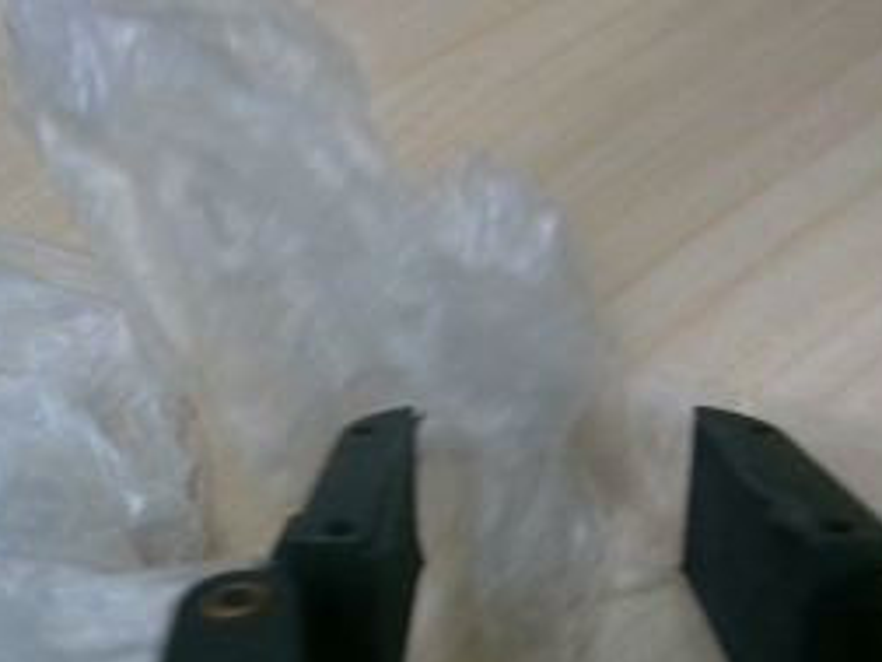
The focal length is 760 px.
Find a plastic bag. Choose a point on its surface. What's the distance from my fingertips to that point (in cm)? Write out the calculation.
Where the fingertips would meet: pixel (561, 471), depth: about 11.4 cm
Plastic bag: pixel (351, 288), depth: about 12.0 cm
Forward = object depth - fingertip depth = 12.0 - 11.4 = 0.6 cm
Right of the fingertips: about -3.2 cm
Down from the fingertips: about -2.8 cm
Straight-line distance = sqrt(forward^2 + right^2 + down^2) = sqrt(0.6^2 + (-3.2)^2 + (-2.8)^2) = 4.3 cm
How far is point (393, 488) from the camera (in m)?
0.081
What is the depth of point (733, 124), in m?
0.147
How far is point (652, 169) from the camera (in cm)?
14.6
